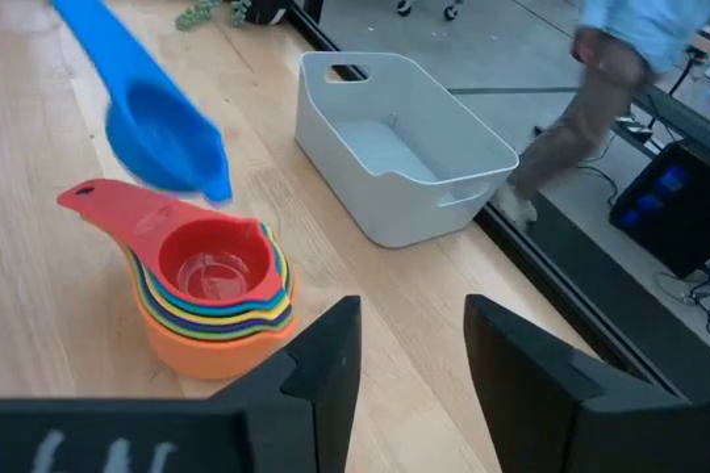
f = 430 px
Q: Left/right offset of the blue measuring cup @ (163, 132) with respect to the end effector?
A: Left by 10.3 cm.
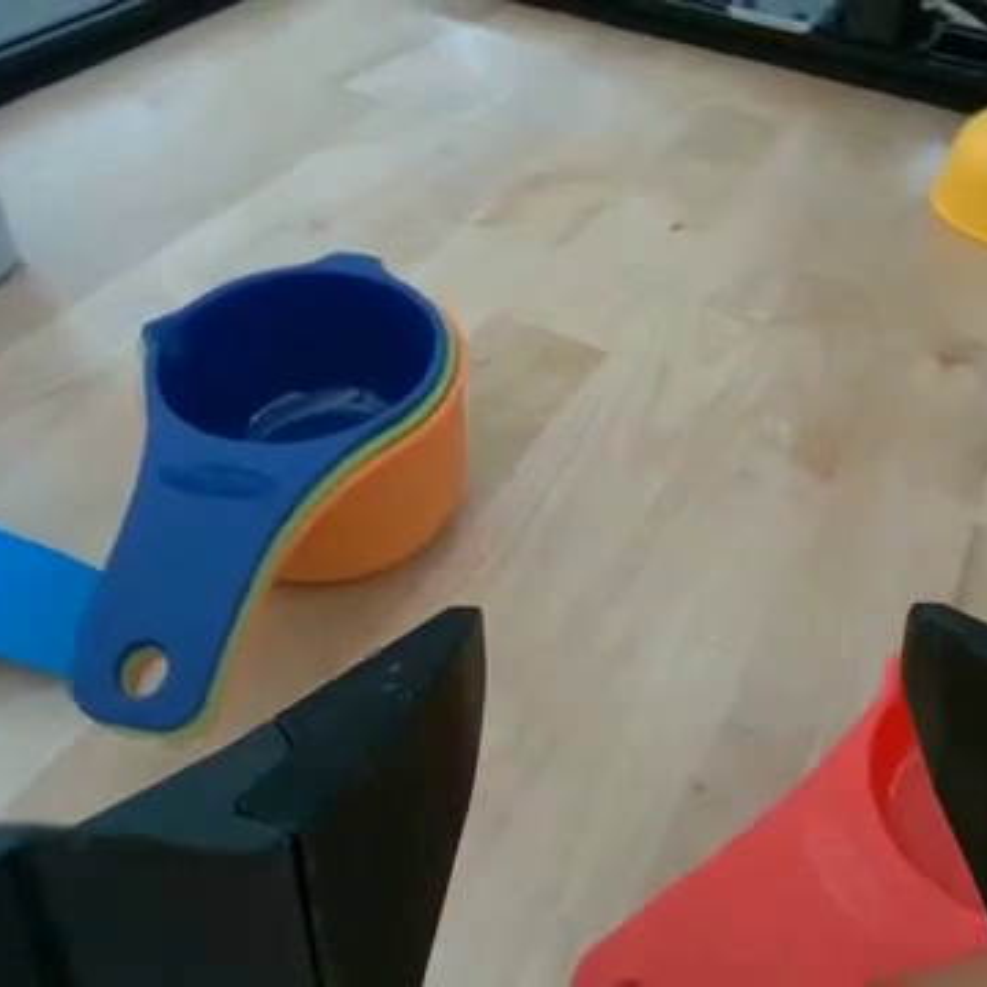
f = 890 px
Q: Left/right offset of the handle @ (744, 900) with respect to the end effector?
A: Right by 1.8 cm.
